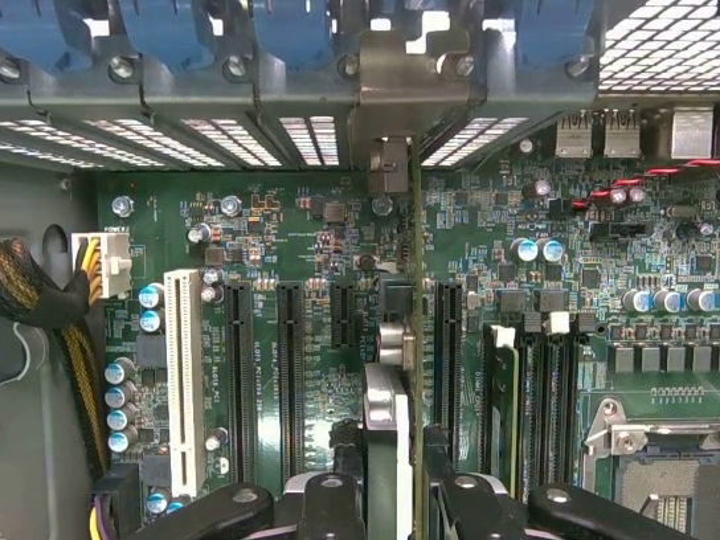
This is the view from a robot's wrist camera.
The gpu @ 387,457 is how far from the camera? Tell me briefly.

Somewhere near 13cm.

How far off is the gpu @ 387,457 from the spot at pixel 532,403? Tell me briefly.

The distance is about 10cm.

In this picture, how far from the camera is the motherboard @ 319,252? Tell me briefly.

It's about 20cm away.

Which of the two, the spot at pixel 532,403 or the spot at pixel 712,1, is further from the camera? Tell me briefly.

Probably the spot at pixel 532,403.

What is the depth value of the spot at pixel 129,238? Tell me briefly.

20cm, roughly.

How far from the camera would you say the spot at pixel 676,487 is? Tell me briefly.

It's about 21cm away.

